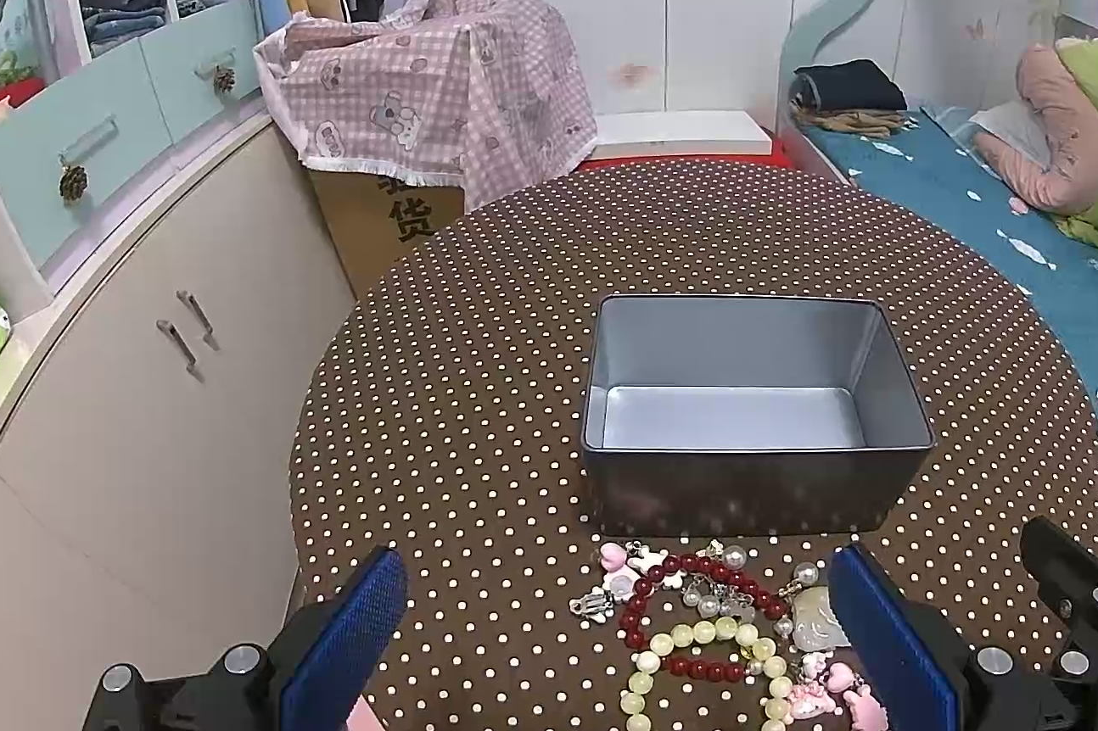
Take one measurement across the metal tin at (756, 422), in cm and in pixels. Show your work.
Actual size: about 11.5 cm
Opposite edges: (756, 533), (758, 296)
Apparent size = sqrt((758 - 756)^2 + (533 - 296)^2) = 237 px
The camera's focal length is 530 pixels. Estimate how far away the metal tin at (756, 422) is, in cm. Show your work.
Distance = focal length * actual size / apparent size = 530 * 11.5 / 237 = 25.7 cm
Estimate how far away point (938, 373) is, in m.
0.300
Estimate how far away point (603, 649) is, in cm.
20.8
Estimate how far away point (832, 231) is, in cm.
41.3
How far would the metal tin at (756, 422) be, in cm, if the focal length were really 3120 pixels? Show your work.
Distance = focal length * actual size / apparent size = 3120 * 11.5 / 237 = 151.4 cm
